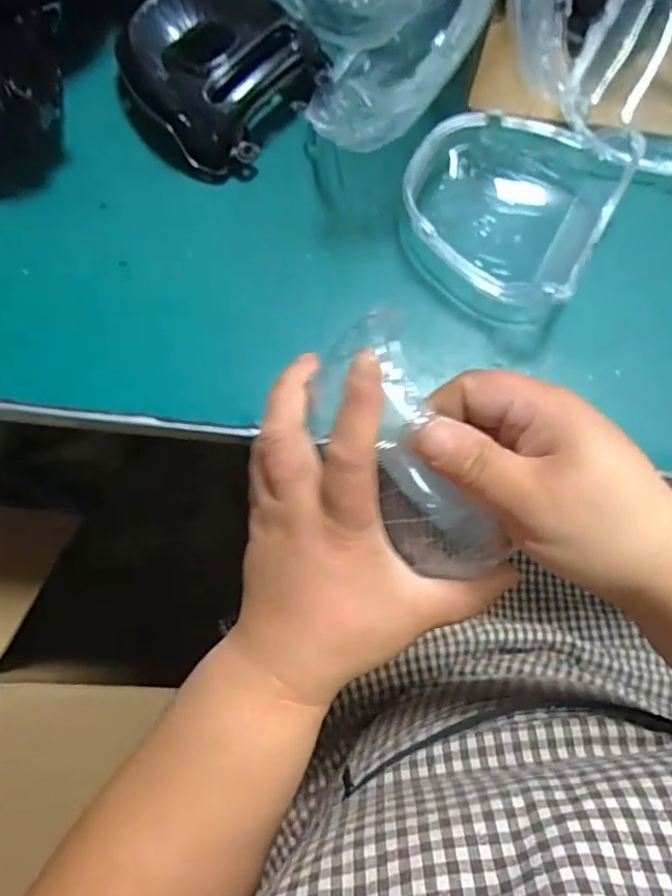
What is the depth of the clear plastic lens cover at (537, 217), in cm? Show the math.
Edges: (403, 179), (632, 179)
Physical span ≈ 15.4 cm
Span in the image = 632 − 403 = 229 px
Focal length ≈ 630 px
Depth = focal length × physical span / span in the image = 630 × 15.4 / 229 = 42.4 cm
